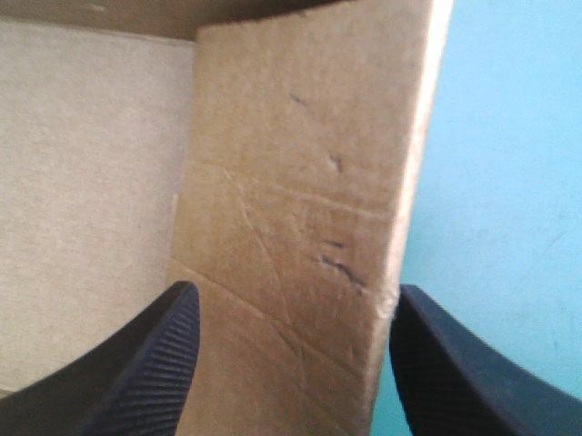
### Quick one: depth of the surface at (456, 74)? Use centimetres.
18.6 cm

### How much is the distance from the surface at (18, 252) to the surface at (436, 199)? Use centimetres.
19.5 cm

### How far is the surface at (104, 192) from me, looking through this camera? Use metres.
0.208 m

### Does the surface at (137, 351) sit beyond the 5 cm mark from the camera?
Yep

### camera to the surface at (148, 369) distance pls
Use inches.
3.3 in

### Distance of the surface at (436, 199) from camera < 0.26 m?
Yep

